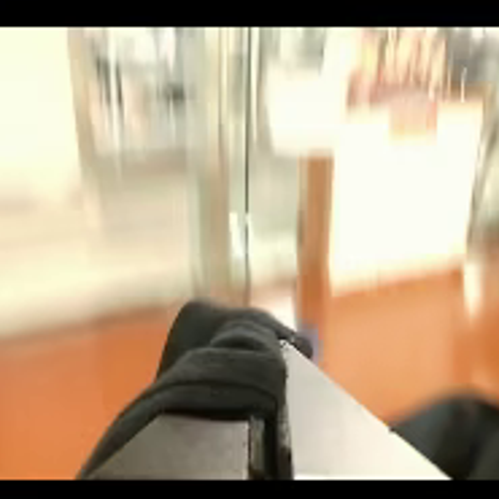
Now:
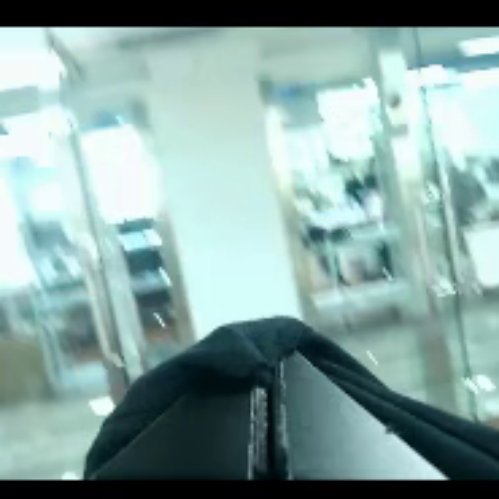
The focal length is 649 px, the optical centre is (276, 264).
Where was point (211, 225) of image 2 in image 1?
out of view
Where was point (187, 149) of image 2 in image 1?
out of view
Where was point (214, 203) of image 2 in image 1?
out of view
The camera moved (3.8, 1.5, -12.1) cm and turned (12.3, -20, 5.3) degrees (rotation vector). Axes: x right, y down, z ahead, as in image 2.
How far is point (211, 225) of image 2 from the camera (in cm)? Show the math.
Same point in image 1: out of view, so can't triangulate
Depth by eye ≈ 228.0 cm
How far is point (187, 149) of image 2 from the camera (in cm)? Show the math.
Same point in image 1: out of view, so can't triangulate
Depth by eye ≈ 227.7 cm
